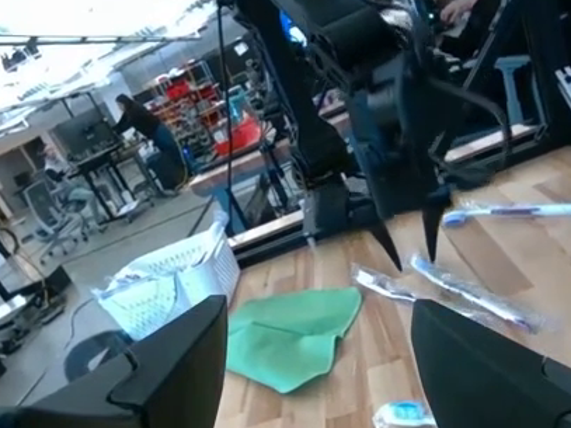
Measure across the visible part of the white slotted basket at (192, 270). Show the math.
Real size ≈ 20.3 cm
Edges: (108, 312), (233, 257)
Size in the image = √((233 − 108)² + (312 − 257)²) = 137 px
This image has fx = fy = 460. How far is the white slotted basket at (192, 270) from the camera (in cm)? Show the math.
Depth = focal length × real size ÷ size in the image = 460 × 20.3 ÷ 137 = 68.2 cm
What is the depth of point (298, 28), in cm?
49.1
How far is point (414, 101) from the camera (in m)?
0.405
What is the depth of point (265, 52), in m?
0.639
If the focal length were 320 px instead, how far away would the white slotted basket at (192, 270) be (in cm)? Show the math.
Depth = focal length × real size ÷ size in the image = 320 × 20.3 ÷ 137 = 47.4 cm
